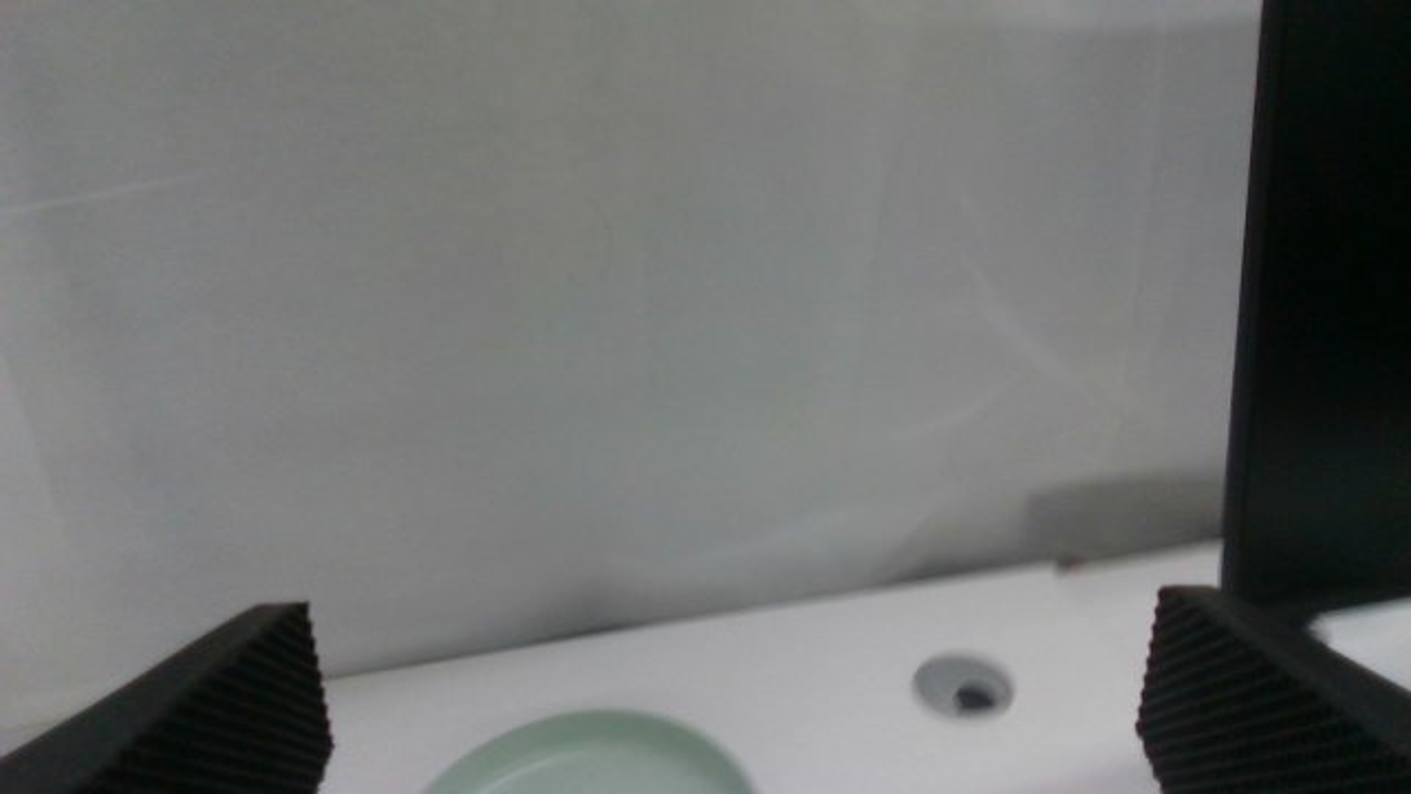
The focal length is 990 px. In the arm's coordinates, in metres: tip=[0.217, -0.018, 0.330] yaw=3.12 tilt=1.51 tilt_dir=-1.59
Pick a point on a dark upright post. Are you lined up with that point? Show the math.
Dark upright post: pixel (1328, 290)
Spot straight below the gripper: below the picture
Error right in the picture ≈ 0.245 m
Error up in the picture ≈ 0.297 m
Picture right, in the arm's axes = (cos(yaw), sin(yaw)) = (cos(3.12), sin(3.12)) = (-1.000, 0.022)
Picture up, in the arm's axes = (-sin(yaw), cos(yaw)) = (-0.022, -1.000)
Move = error right × picture right + error up × picture up = 0.245 × (-1.000, 0.022) + 0.297 × (-0.022, -1.000) = (-0.252, -0.292) m
Goal = tip + move = (0.217, -0.018) + (-0.252, -0.292) = (-0.035, -0.310) m
Distance to move = √((-0.252)² + (-0.292)²) = 0.386 m
Lined up (within 0.02 m)? 0.386 ≥ 0.02, so no
